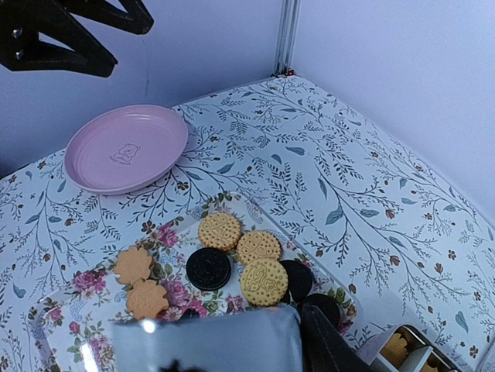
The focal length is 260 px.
Is the fingertip distance to the tan dotted cookie located at column 264, row 278 shorter than 4 inches?
no

gripper has to go right for the pink plate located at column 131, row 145?
no

Is the black cookie located at column 209, row 269 left or right of the gripper, and by how much?
1.6 inches to the left

Can you tell how far the black cookie located at column 209, row 269 is from the camera?
10.0 inches

How far sideways must you move the gripper to be aligned with the tray located at column 69, row 322?
7.4 inches to the left

